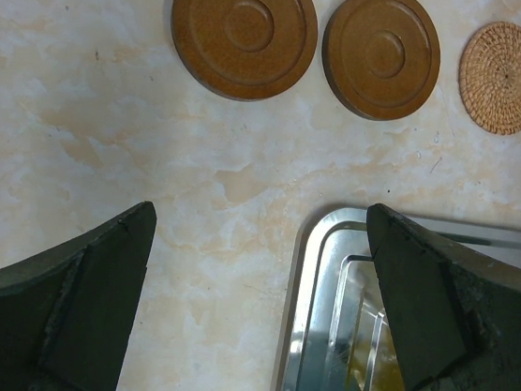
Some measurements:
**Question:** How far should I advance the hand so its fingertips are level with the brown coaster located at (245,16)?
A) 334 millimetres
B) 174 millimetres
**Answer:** B

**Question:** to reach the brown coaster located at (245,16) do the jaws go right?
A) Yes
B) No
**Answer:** B

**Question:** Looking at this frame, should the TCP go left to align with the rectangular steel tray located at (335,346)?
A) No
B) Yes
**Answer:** A

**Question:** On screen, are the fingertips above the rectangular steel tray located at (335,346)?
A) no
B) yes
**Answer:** B

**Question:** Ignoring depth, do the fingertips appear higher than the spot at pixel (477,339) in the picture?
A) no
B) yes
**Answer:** B

